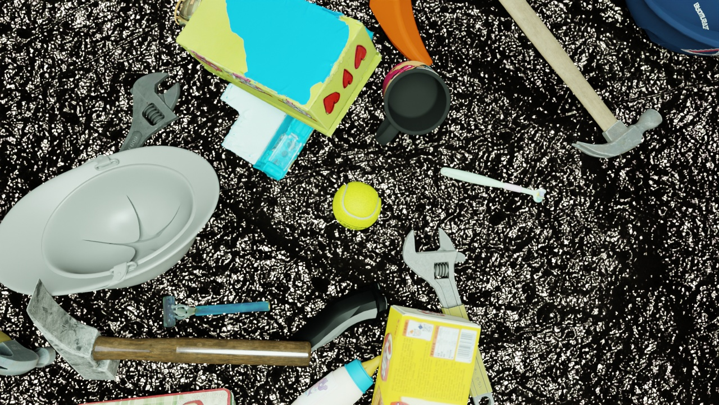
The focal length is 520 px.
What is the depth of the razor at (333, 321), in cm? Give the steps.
Opposite edges: (291, 339), (381, 292)
Real size across the view ≈ 13.7 cm
Apparent size = √((381 − 291)² + (339 − 292)²) = 102 px
Depth = focal length × real size / apparent size = 520 × 13.7 / 102 = 69.8 cm
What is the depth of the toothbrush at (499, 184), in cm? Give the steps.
Opposite edges: (440, 172), (543, 196)
Real size across the view ≈ 15.2 cm
Apparent size = √((543 − 440)² + (196 − 172)²) = 106 px
Depth = focal length × real size / apparent size = 520 × 15.2 / 106 = 74.6 cm
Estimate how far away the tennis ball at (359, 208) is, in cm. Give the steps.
Opposite edges: (332, 205), (381, 205)
Real size across the view ≈ 6.6 cm
Apparent size = 381 − 332 = 49 px
Depth = focal length × real size / apparent size = 520 × 6.6 / 49 = 70.0 cm
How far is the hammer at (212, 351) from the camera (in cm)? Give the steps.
Opposite edges: (28, 303), (306, 365)
Real size across the view ≈ 33.9 cm
Apparent size = √((306 − 28)² + (365 − 303)²) = 285 px
Depth = focal length × real size / apparent size = 520 × 33.9 / 285 = 61.9 cm
